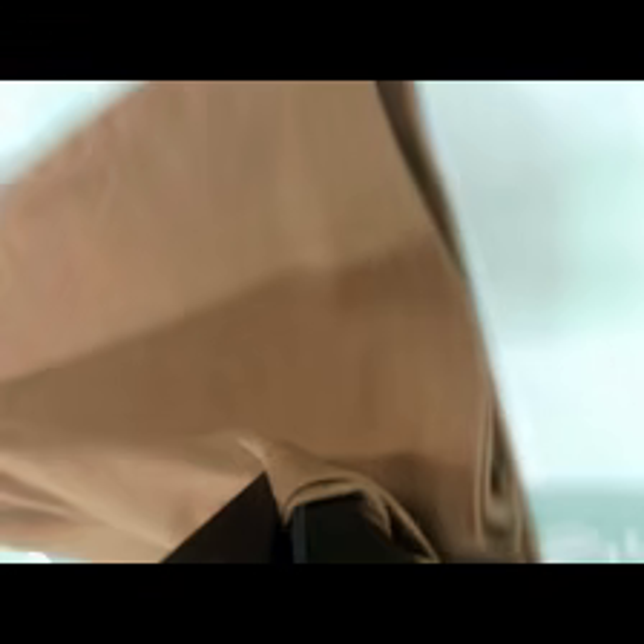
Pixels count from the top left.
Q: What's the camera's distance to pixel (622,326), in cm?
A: It's roughly 16.3 cm from the lens.
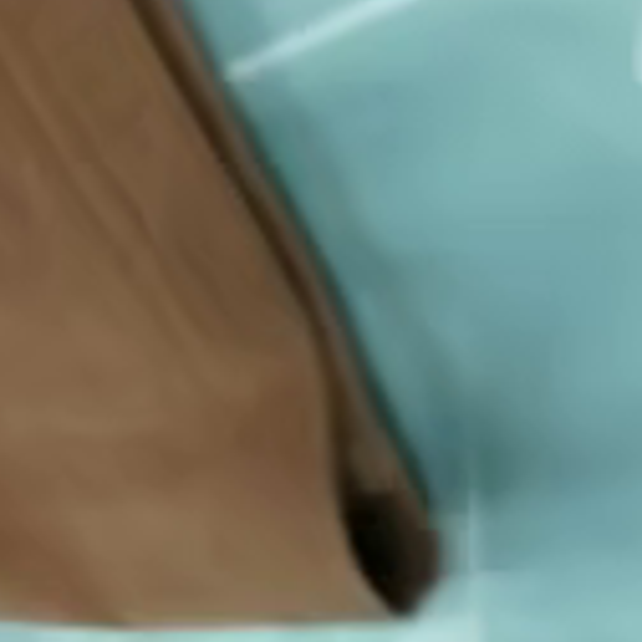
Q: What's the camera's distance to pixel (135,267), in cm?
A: It's roughly 16.9 cm from the lens.
